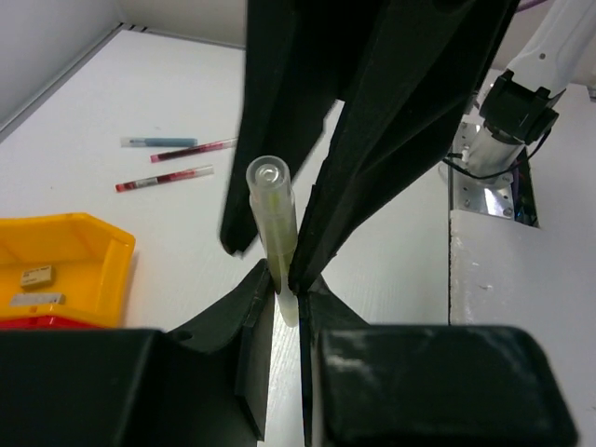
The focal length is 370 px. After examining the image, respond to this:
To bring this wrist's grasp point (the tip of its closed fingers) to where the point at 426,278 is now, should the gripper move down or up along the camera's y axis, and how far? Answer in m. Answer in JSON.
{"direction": "down", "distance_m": 0.048}

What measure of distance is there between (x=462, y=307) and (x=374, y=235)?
5.57 inches

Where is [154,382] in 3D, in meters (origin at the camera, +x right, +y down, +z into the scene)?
(-0.014, 0.015, 0.035)

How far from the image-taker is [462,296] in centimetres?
44.9

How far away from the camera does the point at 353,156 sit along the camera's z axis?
96 mm

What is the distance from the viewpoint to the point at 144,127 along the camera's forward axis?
1.963 feet

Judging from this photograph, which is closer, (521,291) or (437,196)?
(521,291)

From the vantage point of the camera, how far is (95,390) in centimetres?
3.2

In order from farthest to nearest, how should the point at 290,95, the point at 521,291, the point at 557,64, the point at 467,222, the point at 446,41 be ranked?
the point at 467,222 → the point at 521,291 → the point at 557,64 → the point at 290,95 → the point at 446,41

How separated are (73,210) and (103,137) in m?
0.149

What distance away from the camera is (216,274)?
0.450 metres

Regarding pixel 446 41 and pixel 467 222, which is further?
pixel 467 222

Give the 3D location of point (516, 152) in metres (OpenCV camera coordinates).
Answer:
(0.311, -0.110, 0.520)

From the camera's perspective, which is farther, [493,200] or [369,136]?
[493,200]

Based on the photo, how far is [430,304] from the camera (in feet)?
1.454

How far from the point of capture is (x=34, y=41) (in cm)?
63.6

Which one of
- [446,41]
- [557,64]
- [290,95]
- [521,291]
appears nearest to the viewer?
[446,41]

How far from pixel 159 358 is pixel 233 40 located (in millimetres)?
922

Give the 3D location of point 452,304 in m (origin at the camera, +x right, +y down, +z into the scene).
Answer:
(0.185, 0.092, 0.443)

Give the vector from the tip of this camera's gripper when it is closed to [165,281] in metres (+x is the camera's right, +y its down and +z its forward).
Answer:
(-0.158, 0.048, 0.291)

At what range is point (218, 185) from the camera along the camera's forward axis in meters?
0.535

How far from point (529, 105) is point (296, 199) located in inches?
12.56

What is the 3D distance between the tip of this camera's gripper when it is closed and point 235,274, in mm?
314

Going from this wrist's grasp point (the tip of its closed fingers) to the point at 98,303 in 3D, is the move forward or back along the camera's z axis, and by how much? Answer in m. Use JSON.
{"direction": "forward", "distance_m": 0.215}

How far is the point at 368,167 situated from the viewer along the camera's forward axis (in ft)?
0.325

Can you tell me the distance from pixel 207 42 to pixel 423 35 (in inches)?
31.37

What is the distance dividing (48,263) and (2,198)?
0.145 meters
